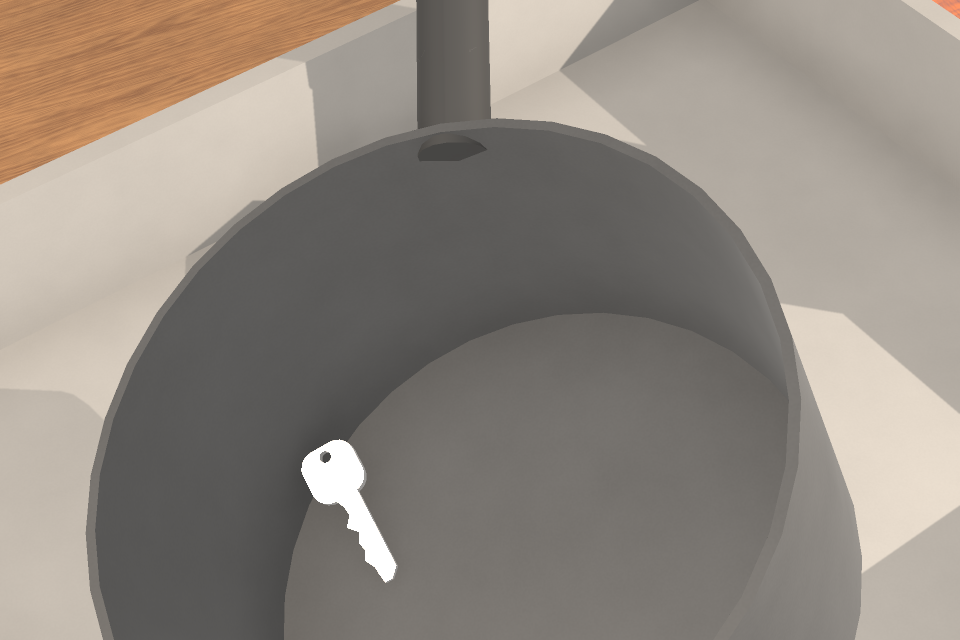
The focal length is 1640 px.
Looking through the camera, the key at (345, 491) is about 21 inches away.
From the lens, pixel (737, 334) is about 20 inches away.
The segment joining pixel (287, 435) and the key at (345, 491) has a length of 1 inch.
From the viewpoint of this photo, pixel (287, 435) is 21 inches away.
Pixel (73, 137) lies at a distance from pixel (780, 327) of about 57 inches.
